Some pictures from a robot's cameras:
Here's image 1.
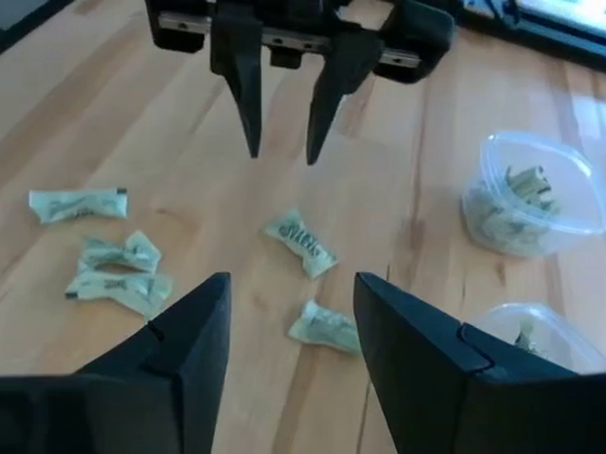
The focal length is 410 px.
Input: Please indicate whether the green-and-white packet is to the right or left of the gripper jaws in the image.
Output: left
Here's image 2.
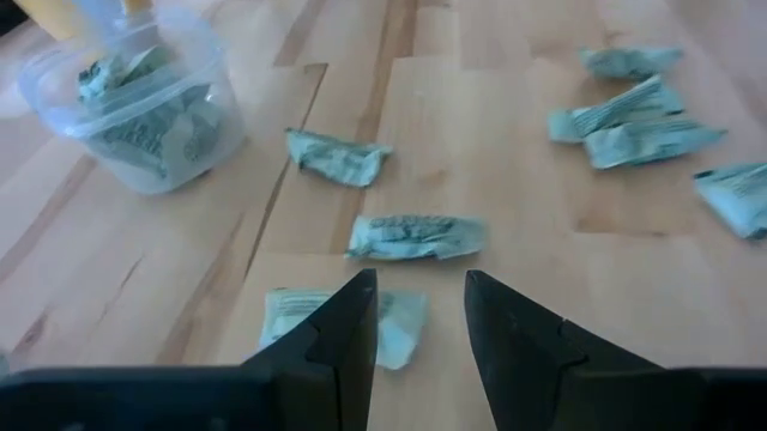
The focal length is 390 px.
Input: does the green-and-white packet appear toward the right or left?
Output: right
